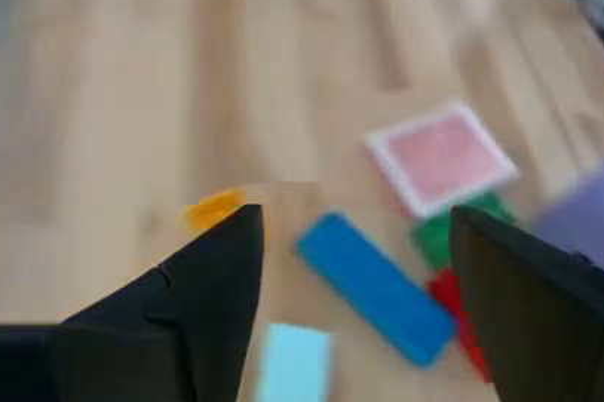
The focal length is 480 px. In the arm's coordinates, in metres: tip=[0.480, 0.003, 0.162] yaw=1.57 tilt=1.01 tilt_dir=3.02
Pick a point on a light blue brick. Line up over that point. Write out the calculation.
Light blue brick: pixel (291, 362)
Where the gripper would land: (283, 374)
Offset right in the picture ≈ 0.004 m
Offset up in the picture ≈ 0.005 m
Picture right, in the arm's axes = (cos(yaw), sin(yaw)) = (cos(1.57), sin(1.57)) = (0.001, 1.000)
Picture up, in the arm's axes = (-sin(yaw), cos(yaw)) = (-1.000, 0.001)
Move = offset right × picture right + offset up × picture up = 0.004 × (0.001, 1.000) + 0.005 × (-1.000, 0.001) = (-0.005, 0.004) m
Target = tip + move = (0.480, 0.003) + (-0.005, 0.004) = (0.475, 0.007) m
Distance to move = √((-0.005)² + 0.004²) = 0.006 m
Lined up before the move (within 0.02 m)? 0.006 < 0.02, so yes
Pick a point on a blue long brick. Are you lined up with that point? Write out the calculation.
Blue long brick: pixel (376, 288)
Where the gripper would land: (283, 374)
Offset right in the picture ≈ 0.051 m
Offset up in the picture ≈ 0.048 m
Picture right, in the arm's axes = (cos(yaw), sin(yaw)) = (cos(1.57), sin(1.57)) = (0.001, 1.000)
Picture up, in the arm's axes = (-sin(yaw), cos(yaw)) = (-1.000, 0.001)
Move = offset right × picture right + offset up × picture up = 0.051 × (0.001, 1.000) + 0.048 × (-1.000, 0.001) = (-0.048, 0.051) m
Target = tip + move = (0.480, 0.003) + (-0.048, 0.051) = (0.432, 0.054) m
Distance to move = √((-0.048)² + 0.051²) = 0.070 m
Lined up (within 0.02 m)? 0.070 ≥ 0.02, so no
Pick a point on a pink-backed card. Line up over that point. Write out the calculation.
Pink-backed card: pixel (440, 155)
Where the gripper would land: (283, 374)
Offset right in the picture ≈ 0.100 m
Offset up in the picture ≈ 0.140 m
Picture right, in the arm's axes = (cos(yaw), sin(yaw)) = (cos(1.57), sin(1.57)) = (0.001, 1.000)
Picture up, in the arm's axes = (-sin(yaw), cos(yaw)) = (-1.000, 0.001)
Move = offset right × picture right + offset up × picture up = 0.100 × (0.001, 1.000) + 0.140 × (-1.000, 0.001) = (-0.140, 0.100) m
Target = tip + move = (0.480, 0.003) + (-0.140, 0.100) = (0.340, 0.103) m
Distance to move = √((-0.140)² + 0.100²) = 0.172 m
Lined up before the move (within 0.02 m)? 0.172 ≥ 0.02, so no
